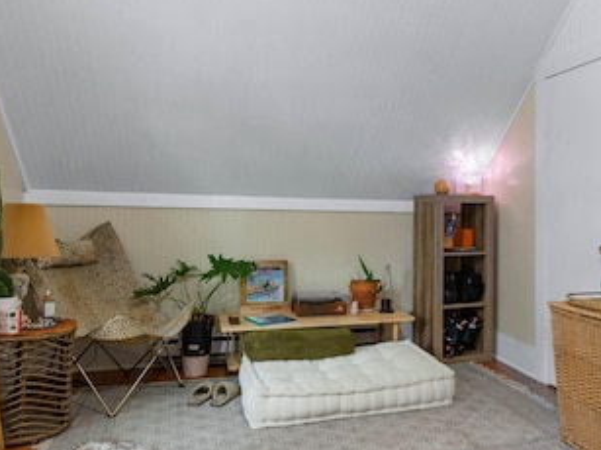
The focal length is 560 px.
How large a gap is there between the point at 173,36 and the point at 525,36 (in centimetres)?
206

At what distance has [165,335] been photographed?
10.9ft

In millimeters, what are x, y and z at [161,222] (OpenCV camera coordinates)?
(-925, -22, 4143)

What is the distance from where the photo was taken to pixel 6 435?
2801 mm

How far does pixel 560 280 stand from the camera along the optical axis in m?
3.24

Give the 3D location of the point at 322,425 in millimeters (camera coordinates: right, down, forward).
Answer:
(126, 1009, 2871)

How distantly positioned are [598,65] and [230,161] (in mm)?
2391

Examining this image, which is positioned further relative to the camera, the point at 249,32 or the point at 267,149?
the point at 267,149

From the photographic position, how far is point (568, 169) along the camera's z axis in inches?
124

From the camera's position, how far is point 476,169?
4.16 metres

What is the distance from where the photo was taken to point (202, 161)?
3931 millimetres

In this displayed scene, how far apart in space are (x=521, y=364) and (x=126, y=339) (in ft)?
8.10

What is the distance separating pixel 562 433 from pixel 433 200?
1856mm

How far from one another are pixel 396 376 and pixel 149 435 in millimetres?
1256

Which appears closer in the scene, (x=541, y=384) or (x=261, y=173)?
(x=541, y=384)

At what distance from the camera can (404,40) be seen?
3.26 metres

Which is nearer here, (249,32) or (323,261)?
(249,32)

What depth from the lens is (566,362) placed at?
8.15 ft

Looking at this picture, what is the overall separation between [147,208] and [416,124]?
1938 millimetres

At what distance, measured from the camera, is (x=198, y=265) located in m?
4.17

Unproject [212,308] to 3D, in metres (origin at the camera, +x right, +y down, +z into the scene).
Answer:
(-0.59, 0.59, 4.20)
